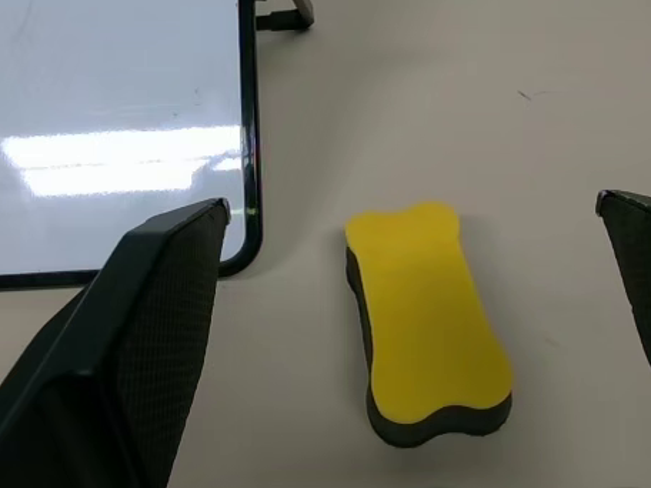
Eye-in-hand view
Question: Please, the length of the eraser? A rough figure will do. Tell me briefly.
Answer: The length of the eraser is about 3 inches.

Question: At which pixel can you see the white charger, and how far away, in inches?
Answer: I can't spot any white charger.

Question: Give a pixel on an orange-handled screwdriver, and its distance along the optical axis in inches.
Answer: I don't see any orange-handled screwdriver in this image.

